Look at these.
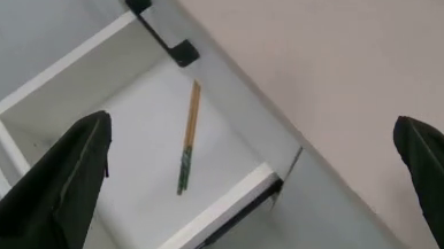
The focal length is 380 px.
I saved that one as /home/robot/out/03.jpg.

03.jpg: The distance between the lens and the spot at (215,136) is 26 inches.
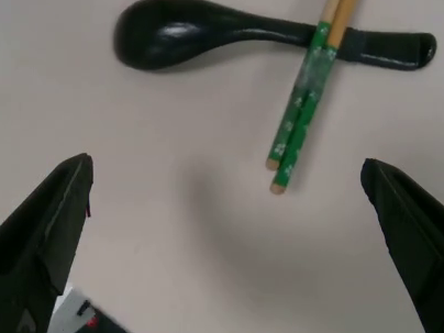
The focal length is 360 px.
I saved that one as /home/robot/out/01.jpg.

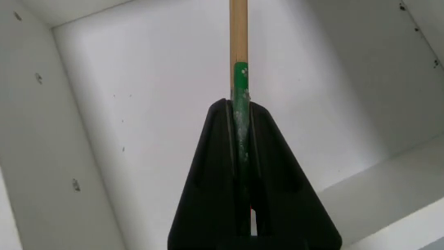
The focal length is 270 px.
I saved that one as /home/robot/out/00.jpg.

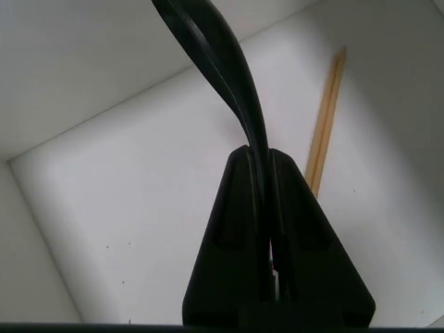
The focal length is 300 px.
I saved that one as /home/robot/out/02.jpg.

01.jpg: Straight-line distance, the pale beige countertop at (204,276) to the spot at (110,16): 7 inches.
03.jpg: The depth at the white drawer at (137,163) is 26 inches.
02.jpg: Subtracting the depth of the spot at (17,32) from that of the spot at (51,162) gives 4 inches.
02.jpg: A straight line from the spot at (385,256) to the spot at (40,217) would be 11 inches long.
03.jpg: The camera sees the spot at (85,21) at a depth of 48 inches.
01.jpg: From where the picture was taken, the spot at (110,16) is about 10 inches away.
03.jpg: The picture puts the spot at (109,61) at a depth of 24 inches.
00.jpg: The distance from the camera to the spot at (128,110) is 12 inches.
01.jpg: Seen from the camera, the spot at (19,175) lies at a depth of 9 inches.
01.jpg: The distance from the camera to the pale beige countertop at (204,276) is 9 inches.
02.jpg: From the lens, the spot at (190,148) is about 11 inches away.
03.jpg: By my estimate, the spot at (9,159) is 21 inches from the camera.
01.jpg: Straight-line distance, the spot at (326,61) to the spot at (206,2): 3 inches.
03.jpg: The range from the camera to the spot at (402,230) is 8 inches.
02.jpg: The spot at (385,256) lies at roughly 10 inches from the camera.
